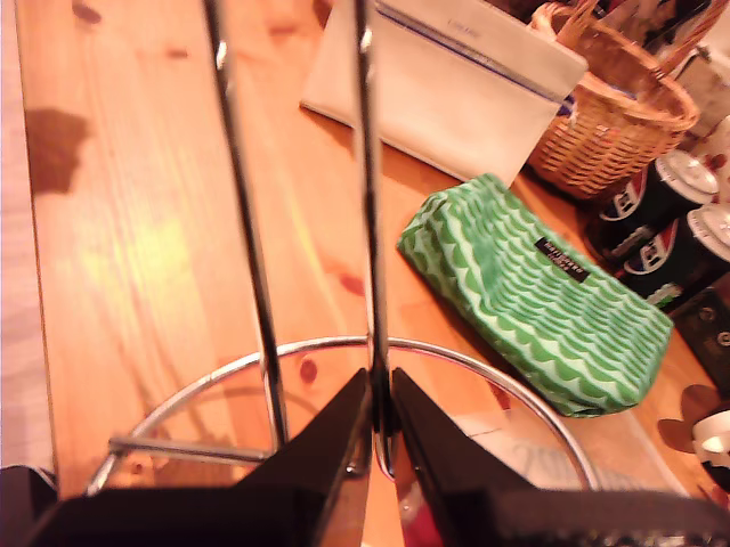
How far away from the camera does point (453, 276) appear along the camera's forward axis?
0.384 metres

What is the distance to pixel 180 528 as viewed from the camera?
5.2cm

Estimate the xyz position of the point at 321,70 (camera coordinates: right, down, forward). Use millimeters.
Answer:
(-47, -189, 474)

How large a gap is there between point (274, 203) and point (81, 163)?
0.137 meters

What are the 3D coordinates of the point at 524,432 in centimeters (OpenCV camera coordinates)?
(10.6, 11.0, 36.4)

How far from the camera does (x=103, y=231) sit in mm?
340

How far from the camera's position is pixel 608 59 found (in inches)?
24.74

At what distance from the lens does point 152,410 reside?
28.3cm

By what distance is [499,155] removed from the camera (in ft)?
1.627

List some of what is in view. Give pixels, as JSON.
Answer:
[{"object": "metallic stand", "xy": [367, 227]}]

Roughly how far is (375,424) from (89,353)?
0.768 feet

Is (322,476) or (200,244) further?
(200,244)

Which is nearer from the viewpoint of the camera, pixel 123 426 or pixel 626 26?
pixel 123 426

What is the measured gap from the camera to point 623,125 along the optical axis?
491mm

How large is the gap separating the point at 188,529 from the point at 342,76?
0.471 metres

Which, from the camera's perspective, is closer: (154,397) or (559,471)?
(154,397)

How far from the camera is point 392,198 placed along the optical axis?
1.538ft

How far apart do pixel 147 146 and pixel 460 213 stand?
0.823ft
